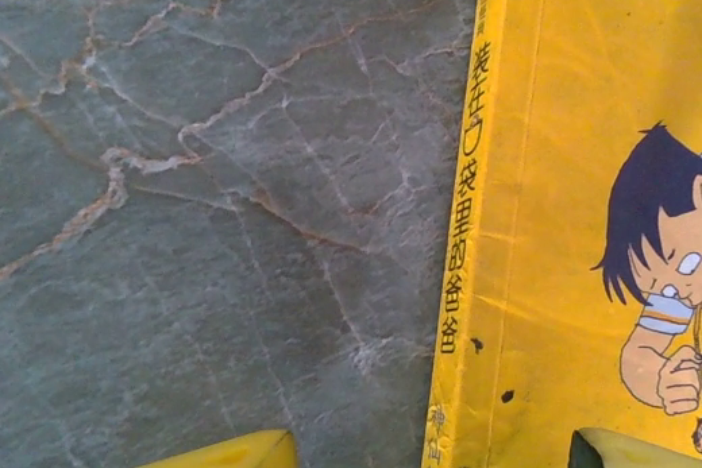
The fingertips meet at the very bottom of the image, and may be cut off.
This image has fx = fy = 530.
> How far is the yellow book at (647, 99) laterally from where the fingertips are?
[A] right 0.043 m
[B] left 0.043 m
[A]
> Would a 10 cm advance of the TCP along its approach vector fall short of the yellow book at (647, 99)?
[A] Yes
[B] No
[B]
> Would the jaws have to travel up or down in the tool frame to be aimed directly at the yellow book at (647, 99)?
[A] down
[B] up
[B]
